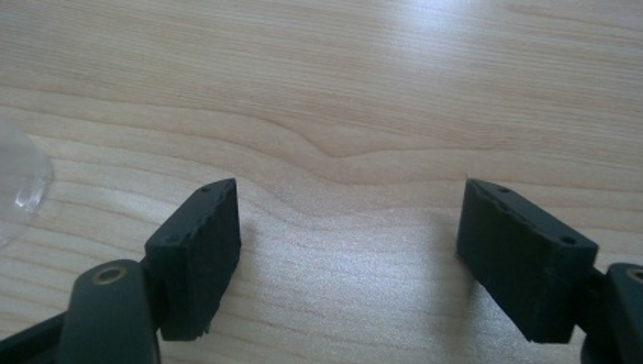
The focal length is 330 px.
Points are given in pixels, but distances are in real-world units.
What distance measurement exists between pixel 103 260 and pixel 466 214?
109 mm

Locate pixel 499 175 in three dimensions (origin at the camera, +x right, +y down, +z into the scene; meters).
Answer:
(0.064, -0.002, 0.118)

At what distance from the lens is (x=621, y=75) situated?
14.3cm

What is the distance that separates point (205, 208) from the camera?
7.4 cm

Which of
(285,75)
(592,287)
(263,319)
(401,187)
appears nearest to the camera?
(592,287)

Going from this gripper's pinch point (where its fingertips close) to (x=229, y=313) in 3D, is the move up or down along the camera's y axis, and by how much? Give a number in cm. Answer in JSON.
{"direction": "down", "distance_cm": 3.2}

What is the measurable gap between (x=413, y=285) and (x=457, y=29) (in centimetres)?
12.6

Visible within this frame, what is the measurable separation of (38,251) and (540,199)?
167 mm

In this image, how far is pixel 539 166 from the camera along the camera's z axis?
0.394 ft

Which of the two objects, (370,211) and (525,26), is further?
(525,26)

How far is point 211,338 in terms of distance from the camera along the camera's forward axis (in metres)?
0.092

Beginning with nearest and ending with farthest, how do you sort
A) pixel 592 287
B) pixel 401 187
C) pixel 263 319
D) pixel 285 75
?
pixel 592 287 < pixel 263 319 < pixel 401 187 < pixel 285 75

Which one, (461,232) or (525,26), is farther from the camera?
(525,26)

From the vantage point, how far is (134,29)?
159mm

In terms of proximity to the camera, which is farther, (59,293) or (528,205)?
(59,293)

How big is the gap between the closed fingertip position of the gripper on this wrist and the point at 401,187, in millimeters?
20

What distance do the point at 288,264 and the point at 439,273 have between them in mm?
46

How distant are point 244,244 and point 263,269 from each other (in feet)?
0.033

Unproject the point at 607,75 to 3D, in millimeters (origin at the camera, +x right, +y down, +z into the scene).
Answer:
(125, -46, 143)

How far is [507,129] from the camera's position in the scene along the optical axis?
12.8 centimetres

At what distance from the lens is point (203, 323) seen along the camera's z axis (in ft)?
0.225

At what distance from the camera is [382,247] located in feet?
0.344

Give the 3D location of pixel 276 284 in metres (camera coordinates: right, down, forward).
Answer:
(-0.013, 0.031, 0.099)

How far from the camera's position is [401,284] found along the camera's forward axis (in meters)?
0.099

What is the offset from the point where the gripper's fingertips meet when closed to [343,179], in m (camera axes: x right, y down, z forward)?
(-0.001, -0.007, 0.005)

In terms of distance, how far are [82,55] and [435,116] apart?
0.522 feet

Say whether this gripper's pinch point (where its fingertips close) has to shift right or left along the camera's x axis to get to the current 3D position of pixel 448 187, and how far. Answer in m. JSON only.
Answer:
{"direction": "right", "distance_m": 0.036}
